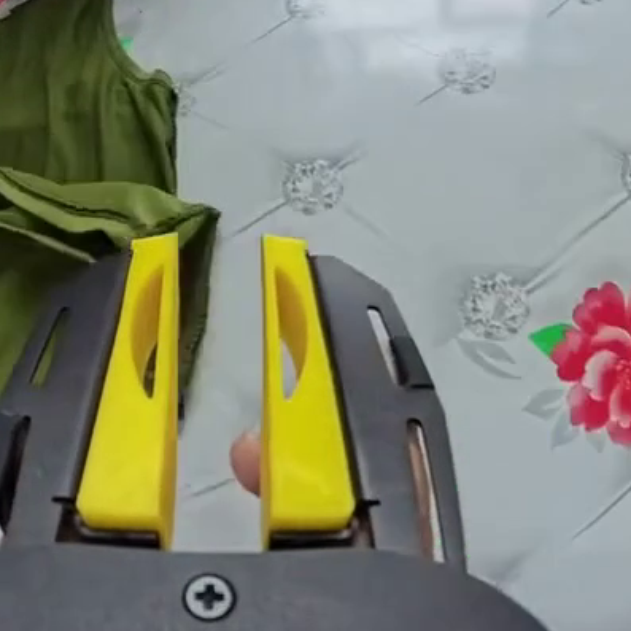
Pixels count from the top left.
Question: Judging by depth only, is the spot at [253, 189] nearer to the viewer than the spot at [394, 437]? Reply YES or NO.
Answer: NO

Question: How far back from the lens is the spot at [108, 108]? Measure in inches.
Answer: 10.5 inches

Question: What's the depth to the spot at [340, 51]? Measure in inches.
Answer: 9.9 inches

Question: Is the spot at [541, 409] less than 10 inches away from where the picture was taken? Reply YES or NO.
Answer: YES

Question: I'm wondering how far the spot at [394, 437] is from the spot at [477, 352]. Measure in inches.
Answer: 6.1 inches

Question: Not the pixel distance, the real one: how far is the spot at [236, 234] from the spot at [541, 409]? Measure in inches.
Answer: 7.2 inches

Question: Can you estimate how far the spot at [340, 51] is from the spot at [253, 189]? Measure in inches.
Answer: 4.2 inches

